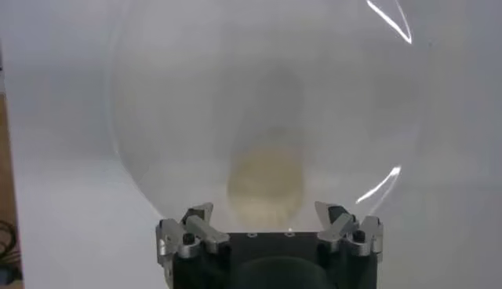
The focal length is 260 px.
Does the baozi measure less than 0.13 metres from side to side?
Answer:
Yes.
